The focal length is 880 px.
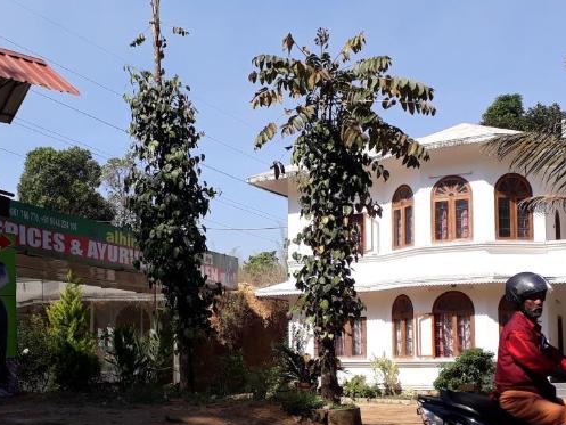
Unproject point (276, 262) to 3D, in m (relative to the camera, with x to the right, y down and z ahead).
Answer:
(-0.31, 2.21, 38.73)

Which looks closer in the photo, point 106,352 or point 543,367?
point 543,367

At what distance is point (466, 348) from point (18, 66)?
13268 mm

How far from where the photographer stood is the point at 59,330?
615 inches

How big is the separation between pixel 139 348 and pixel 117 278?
9.09 meters

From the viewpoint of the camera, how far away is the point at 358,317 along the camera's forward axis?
1332 cm

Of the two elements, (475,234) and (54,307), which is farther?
(475,234)

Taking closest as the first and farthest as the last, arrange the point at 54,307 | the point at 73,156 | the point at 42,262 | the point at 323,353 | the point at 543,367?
the point at 543,367
the point at 323,353
the point at 54,307
the point at 42,262
the point at 73,156

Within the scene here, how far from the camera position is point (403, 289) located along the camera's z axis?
2429 centimetres

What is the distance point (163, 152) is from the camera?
1534 cm

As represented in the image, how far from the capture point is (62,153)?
48.3 m

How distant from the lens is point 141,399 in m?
13.8

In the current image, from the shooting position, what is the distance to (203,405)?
43.6ft

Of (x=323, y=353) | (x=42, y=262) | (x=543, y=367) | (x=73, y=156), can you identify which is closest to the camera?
(x=543, y=367)

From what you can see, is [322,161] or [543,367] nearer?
[543,367]

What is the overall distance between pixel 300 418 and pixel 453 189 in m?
13.1

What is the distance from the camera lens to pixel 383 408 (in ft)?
63.9

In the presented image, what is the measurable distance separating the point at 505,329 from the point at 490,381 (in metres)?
14.3

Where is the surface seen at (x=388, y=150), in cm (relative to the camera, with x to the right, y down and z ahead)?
(158, -91, 1364)

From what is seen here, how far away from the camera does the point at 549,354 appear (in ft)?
20.1

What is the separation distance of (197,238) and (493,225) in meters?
10.9

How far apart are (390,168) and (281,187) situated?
353cm

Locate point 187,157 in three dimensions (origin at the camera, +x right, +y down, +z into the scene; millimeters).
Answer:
(-1637, -921, 15147)
